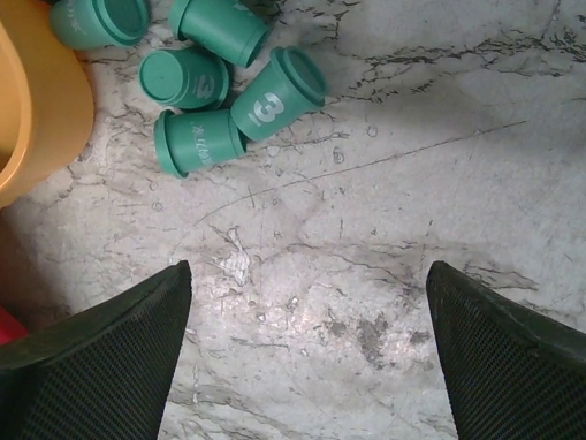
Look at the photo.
Measured from the camera, the spot at (x=180, y=274) is 14.1 centimeters away.
Between the spot at (x=109, y=135) and the spot at (x=531, y=6), the one more in the foreground is the spot at (x=531, y=6).
The spot at (x=162, y=423) lies at roughly 30.7 centimeters from the camera.
